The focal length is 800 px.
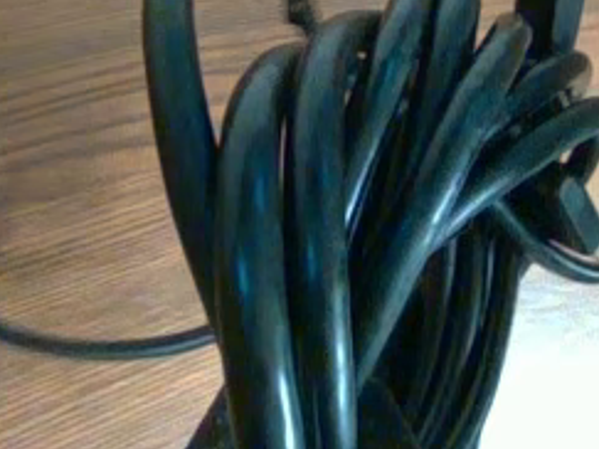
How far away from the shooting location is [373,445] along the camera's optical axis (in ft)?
0.258

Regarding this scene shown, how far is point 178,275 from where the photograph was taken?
0.285m

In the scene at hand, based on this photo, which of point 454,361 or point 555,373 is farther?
point 555,373

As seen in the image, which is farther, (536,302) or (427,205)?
(536,302)

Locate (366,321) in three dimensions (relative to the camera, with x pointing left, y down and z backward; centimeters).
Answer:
(-0.8, 1.2, -10.1)

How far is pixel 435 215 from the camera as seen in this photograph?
109mm

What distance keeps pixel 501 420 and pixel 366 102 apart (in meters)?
0.269

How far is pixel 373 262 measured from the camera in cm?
10.5

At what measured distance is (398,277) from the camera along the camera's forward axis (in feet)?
0.344

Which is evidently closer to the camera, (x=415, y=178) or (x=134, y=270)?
(x=415, y=178)

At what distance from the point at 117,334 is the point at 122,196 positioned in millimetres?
47

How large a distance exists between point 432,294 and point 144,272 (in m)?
0.159

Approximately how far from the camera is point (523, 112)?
127 mm

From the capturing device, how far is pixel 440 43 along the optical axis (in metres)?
0.114

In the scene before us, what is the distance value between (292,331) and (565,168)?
80 mm

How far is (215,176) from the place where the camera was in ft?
0.296

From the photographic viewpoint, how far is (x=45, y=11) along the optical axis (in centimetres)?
27.6

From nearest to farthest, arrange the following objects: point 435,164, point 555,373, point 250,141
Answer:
point 250,141 → point 435,164 → point 555,373

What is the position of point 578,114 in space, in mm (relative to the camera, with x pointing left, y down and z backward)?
(-46, -18, -131)

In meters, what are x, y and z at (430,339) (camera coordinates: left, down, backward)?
(-0.023, 0.020, -0.142)

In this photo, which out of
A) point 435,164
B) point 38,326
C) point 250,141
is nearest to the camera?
point 250,141

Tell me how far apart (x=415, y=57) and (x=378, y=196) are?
0.83 inches

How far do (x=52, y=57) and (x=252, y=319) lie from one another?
22.0 centimetres
